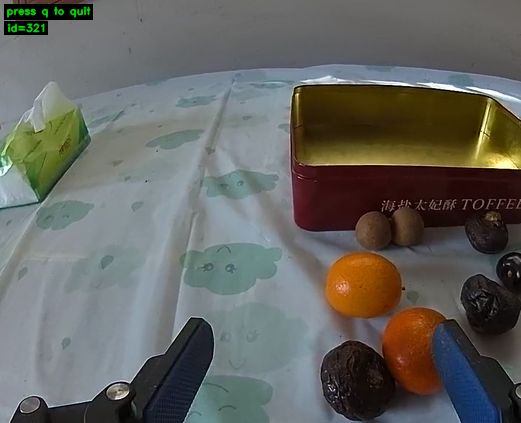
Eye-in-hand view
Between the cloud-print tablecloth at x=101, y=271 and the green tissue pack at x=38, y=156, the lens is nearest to the cloud-print tablecloth.
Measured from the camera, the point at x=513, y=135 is 276 millimetres away.
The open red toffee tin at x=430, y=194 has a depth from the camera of 207 millimetres.
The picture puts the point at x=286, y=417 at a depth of 135 millimetres.
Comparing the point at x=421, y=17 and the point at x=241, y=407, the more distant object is the point at x=421, y=17.
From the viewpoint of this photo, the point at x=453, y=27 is 585 millimetres away.
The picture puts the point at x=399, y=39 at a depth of 624 millimetres.
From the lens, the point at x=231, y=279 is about 208 millimetres away.
